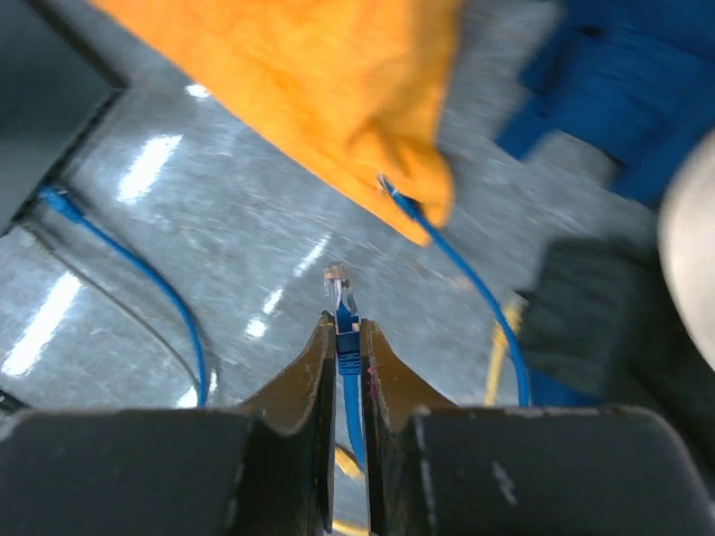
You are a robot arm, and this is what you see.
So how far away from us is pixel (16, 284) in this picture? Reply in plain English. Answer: That's 0.374 meters.
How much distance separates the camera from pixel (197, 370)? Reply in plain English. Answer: 0.396 meters.
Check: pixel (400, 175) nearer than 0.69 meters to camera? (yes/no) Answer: yes
